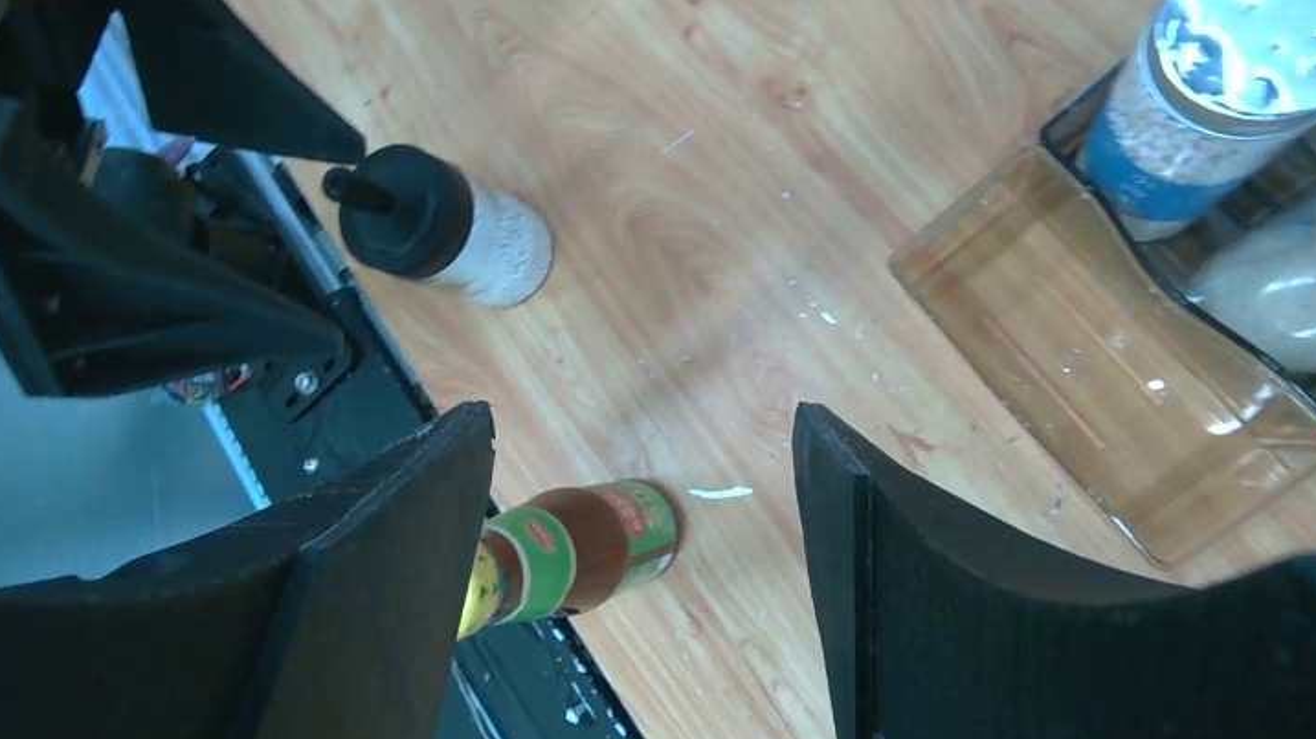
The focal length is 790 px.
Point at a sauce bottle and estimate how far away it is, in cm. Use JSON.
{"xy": [584, 543], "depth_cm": 30.7}
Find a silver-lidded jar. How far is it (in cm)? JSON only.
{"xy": [1260, 44], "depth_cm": 22.8}
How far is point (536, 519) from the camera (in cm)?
29.8
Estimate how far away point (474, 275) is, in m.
0.413
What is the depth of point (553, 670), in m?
0.428
